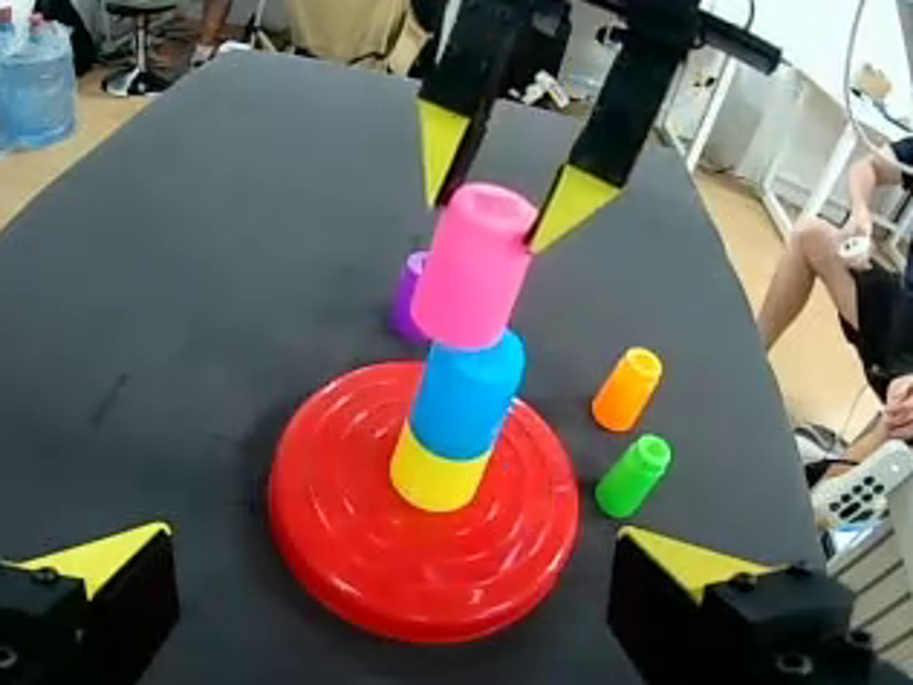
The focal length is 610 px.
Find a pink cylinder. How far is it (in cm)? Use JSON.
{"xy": [475, 270], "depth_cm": 21.4}
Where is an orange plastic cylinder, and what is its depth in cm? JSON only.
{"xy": [631, 385], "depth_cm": 36.9}
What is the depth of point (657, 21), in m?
0.166
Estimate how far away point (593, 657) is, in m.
0.268
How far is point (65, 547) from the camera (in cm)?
26.5
